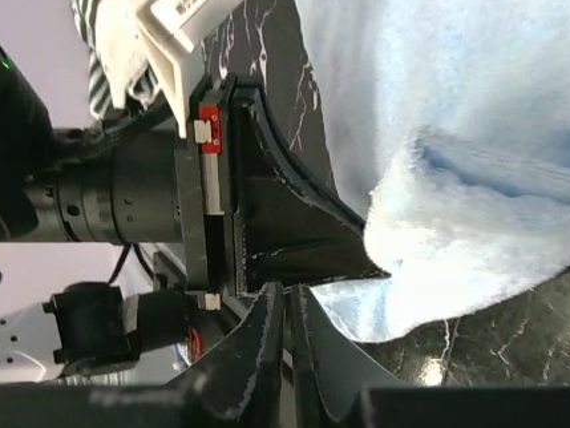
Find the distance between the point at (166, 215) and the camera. 237 millimeters
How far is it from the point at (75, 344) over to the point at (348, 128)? 341 millimeters
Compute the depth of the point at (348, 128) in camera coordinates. 285 millimeters
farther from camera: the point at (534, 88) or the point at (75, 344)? the point at (75, 344)
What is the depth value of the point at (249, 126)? 227 millimeters
